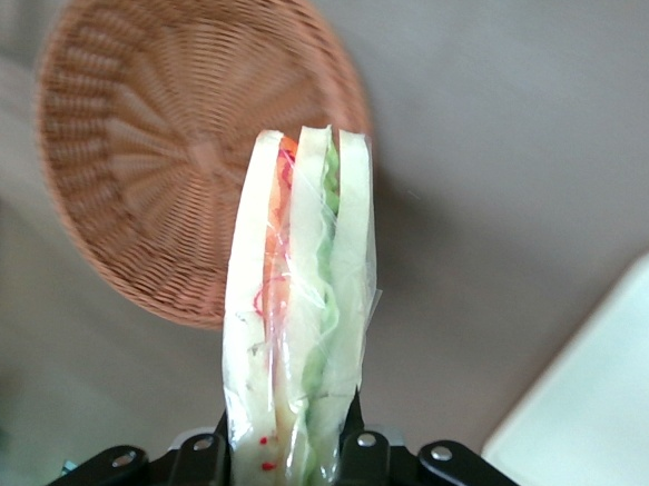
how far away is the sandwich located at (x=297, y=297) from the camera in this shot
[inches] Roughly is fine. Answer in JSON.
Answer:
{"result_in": 6}
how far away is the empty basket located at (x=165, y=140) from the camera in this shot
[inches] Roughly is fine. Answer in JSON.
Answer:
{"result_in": 15}
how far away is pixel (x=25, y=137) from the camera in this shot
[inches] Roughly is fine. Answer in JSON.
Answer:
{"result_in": 18}
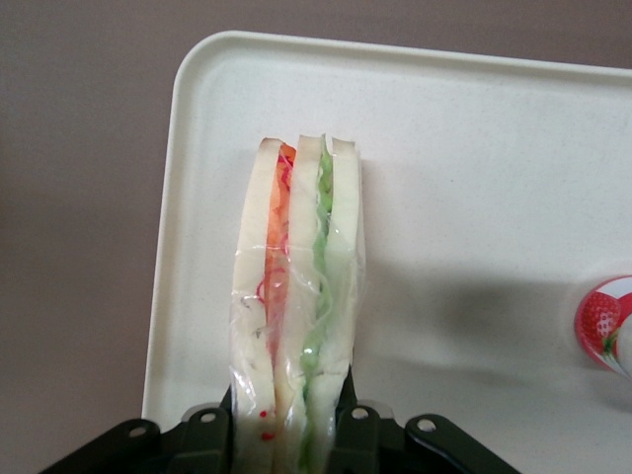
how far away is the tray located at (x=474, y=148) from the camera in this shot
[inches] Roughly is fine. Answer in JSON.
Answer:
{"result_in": 8}
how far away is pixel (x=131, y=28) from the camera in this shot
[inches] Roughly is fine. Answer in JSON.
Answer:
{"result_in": 9}
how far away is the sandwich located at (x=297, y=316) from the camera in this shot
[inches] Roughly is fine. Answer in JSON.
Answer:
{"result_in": 5}
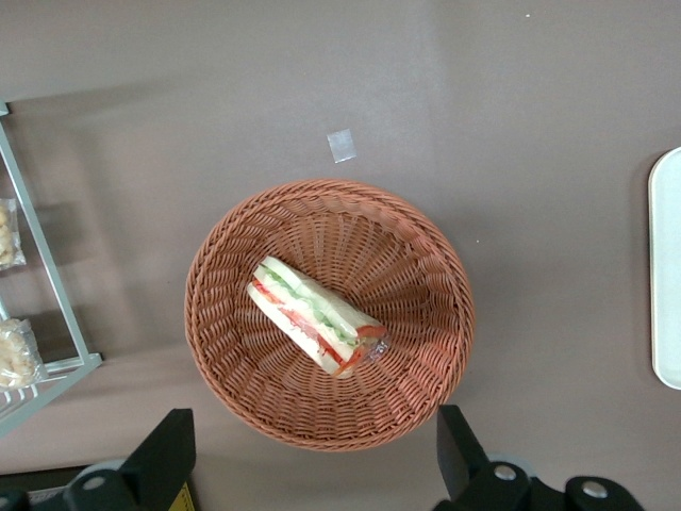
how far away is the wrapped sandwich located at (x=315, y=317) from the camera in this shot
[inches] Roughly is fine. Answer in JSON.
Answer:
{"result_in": 15}
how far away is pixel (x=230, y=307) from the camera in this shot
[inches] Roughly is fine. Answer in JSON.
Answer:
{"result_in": 18}
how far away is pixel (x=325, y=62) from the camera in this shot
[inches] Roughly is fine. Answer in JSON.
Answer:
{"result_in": 17}
